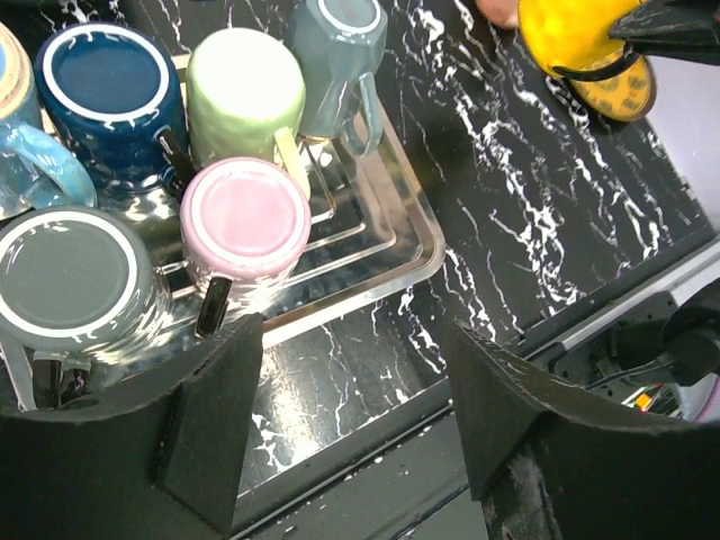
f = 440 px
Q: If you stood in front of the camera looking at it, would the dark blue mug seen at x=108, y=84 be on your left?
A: No.
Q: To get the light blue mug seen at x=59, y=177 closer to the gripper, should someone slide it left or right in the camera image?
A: Right.
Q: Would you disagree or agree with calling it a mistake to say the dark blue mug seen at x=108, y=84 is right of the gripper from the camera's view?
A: Agree.
